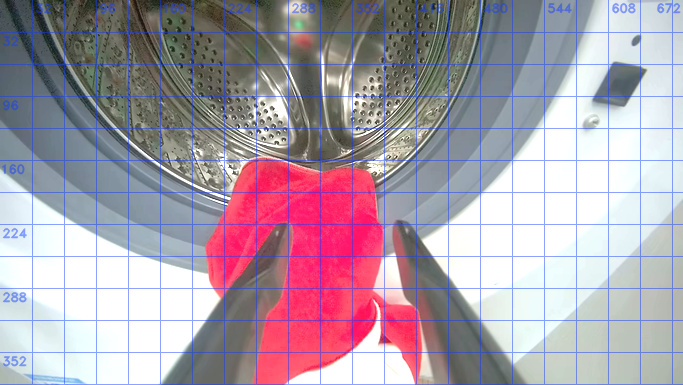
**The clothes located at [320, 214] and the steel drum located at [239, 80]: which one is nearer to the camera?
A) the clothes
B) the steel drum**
A) the clothes

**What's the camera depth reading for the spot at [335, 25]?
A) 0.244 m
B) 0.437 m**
B) 0.437 m

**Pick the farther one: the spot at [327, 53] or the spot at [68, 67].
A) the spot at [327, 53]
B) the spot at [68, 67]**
A) the spot at [327, 53]

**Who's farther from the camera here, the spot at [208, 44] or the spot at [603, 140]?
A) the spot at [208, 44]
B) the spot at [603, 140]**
A) the spot at [208, 44]

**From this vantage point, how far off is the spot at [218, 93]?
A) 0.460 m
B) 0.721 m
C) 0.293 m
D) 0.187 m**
A) 0.460 m

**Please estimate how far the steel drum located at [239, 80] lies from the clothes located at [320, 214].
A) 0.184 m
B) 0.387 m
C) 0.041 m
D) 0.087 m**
B) 0.387 m

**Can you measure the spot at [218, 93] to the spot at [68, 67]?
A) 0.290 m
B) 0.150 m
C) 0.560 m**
A) 0.290 m

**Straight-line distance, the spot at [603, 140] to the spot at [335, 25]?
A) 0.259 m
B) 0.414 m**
B) 0.414 m

